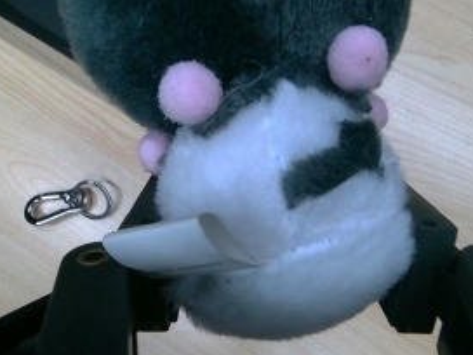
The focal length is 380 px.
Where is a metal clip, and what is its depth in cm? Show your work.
Location: (75, 197)
Edge pixels: (27, 206), (110, 197)
Size in pixels = sqrt((110 - 27)^2 + (206 - 197)^2) = 83 px
Real size: about 6.1 cm
Depth = focal length * real size / size in pixels = 380 * 6.1 / 83 = 27.9 cm
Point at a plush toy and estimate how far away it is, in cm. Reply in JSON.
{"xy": [239, 56], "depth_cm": 6.4}
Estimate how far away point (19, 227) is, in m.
0.28
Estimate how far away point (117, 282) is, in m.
0.07
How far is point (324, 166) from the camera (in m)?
0.06
